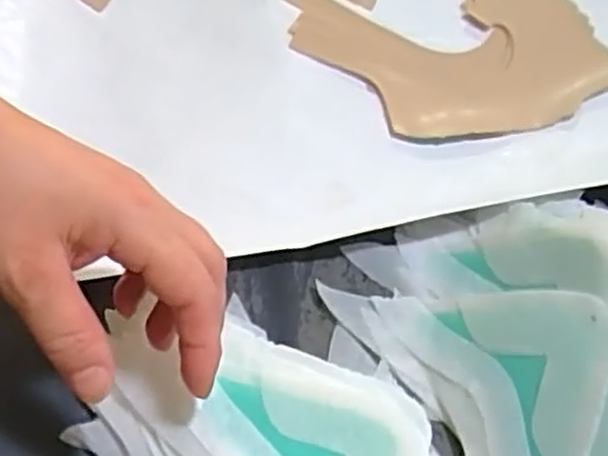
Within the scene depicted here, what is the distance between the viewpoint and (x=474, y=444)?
0.349 metres

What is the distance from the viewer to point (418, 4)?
50.9 cm

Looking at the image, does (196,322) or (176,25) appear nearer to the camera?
(196,322)

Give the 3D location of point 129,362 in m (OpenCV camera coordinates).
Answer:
(-0.085, 0.066, 0.374)

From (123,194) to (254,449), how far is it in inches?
4.99

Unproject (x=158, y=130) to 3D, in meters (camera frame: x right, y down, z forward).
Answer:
(-0.092, -0.062, 0.487)

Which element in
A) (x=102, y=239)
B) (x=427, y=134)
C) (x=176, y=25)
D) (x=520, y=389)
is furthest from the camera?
(x=176, y=25)

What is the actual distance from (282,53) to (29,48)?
0.169 meters

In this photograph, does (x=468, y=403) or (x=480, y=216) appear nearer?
(x=468, y=403)

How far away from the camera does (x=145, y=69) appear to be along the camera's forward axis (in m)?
0.510

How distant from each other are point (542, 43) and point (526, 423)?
0.260 meters

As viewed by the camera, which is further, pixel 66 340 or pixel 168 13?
pixel 168 13

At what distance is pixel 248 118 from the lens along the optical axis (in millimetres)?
479

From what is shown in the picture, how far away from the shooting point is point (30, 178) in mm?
274

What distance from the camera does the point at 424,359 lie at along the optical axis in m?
0.382

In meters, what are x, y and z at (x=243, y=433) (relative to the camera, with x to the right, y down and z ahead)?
(-0.027, 0.092, 0.339)

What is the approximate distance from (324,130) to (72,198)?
212 millimetres

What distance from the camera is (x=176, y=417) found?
348 mm

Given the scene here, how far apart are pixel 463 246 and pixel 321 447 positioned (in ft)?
0.445

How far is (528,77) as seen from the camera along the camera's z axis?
18.20 inches

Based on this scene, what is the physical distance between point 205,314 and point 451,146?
0.206 metres

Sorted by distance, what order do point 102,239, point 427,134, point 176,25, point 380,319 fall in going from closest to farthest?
point 102,239, point 380,319, point 427,134, point 176,25

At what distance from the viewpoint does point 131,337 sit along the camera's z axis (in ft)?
1.267
